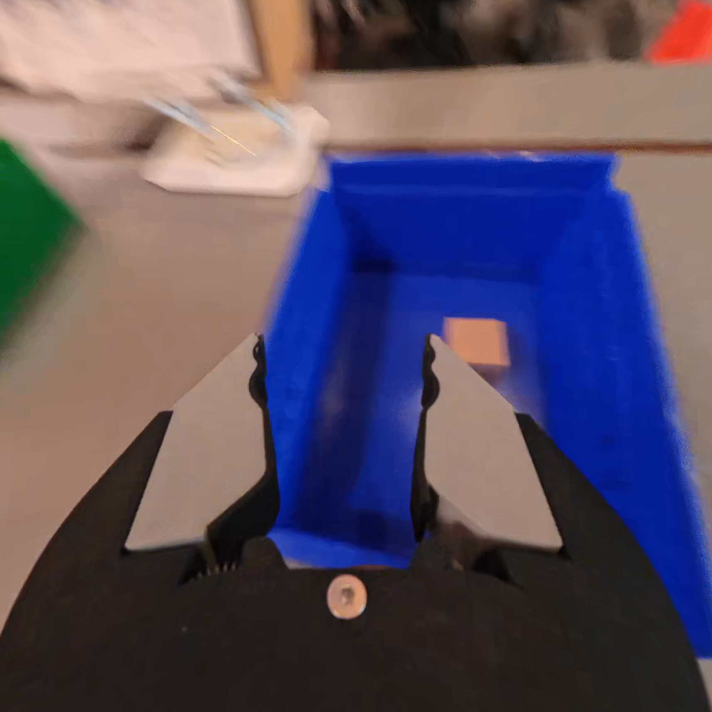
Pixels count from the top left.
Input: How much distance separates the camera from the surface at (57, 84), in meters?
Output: 0.339 meters
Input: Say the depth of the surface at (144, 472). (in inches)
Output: 2.8 inches
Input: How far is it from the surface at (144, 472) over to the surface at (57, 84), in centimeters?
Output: 47.8 centimeters
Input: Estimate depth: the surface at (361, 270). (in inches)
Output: 13.9 inches
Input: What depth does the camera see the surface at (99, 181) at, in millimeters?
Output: 487 millimeters
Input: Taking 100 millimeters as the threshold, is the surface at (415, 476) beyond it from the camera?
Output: No
